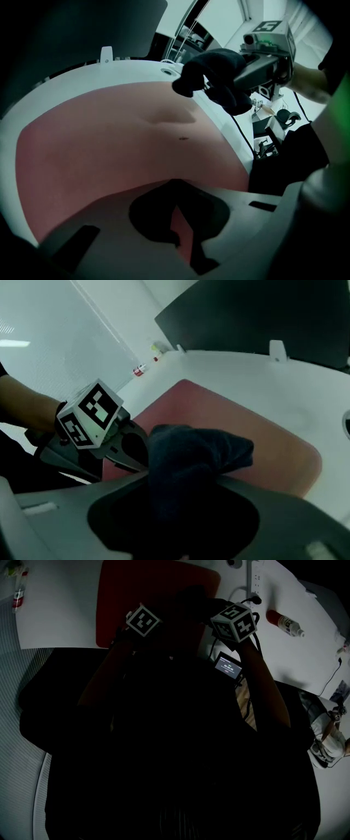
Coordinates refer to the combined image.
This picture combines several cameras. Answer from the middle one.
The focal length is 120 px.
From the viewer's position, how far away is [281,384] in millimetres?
200

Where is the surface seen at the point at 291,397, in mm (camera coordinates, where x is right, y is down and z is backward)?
(211, -39, -172)

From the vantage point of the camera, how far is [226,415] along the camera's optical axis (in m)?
0.240

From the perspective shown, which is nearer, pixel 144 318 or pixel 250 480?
pixel 250 480

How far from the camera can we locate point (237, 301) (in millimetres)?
197

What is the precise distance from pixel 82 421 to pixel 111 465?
0.808 feet

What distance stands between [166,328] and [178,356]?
0.175 metres

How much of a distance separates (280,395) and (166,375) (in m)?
0.465

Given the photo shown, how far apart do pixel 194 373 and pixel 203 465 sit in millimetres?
396

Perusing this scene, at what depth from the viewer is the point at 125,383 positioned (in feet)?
2.910

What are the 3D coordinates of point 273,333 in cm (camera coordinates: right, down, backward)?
(22.3, -19.3, -19.7)

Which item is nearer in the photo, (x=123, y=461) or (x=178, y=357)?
(x=123, y=461)

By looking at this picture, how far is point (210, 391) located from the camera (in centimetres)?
31.4

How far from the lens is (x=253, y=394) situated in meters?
0.230

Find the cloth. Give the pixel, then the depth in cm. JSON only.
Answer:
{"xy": [186, 466], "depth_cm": 8.0}

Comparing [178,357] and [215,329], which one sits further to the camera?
[178,357]

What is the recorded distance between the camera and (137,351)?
80.3 centimetres

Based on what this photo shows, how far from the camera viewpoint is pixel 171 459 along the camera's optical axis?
0.272ft
